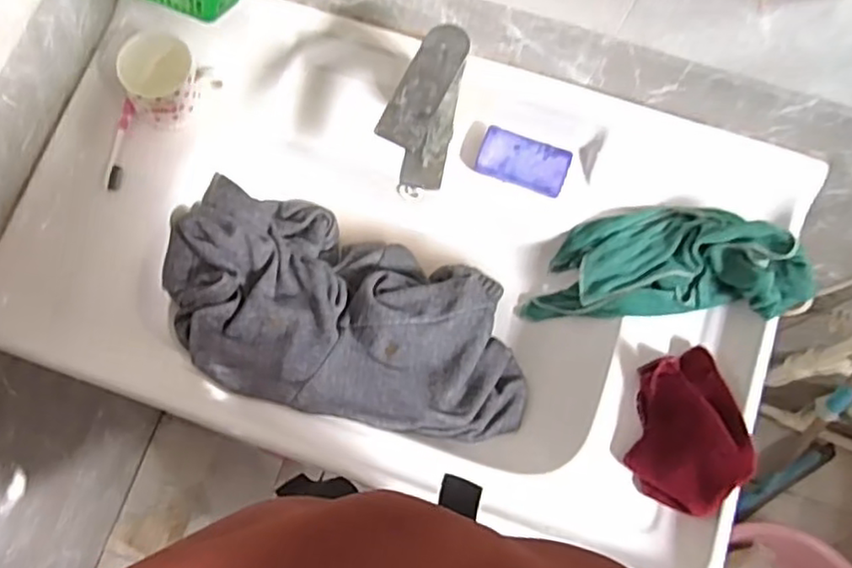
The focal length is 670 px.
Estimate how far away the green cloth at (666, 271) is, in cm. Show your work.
Edges: (527, 299), (811, 299)
Real size ≈ 31.6 cm
Size in the image = 811 − 527 = 284 px
Distance = focal length × real size / size in the image = 670 × 31.6 / 284 = 74.5 cm
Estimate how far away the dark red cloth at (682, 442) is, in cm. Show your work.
Edges: (697, 346), (697, 517)
Real size ≈ 17.1 cm
Size in the image = 517 − 346 = 171 px
Distance = focal length × real size / size in the image = 670 × 17.1 / 171 = 67.0 cm
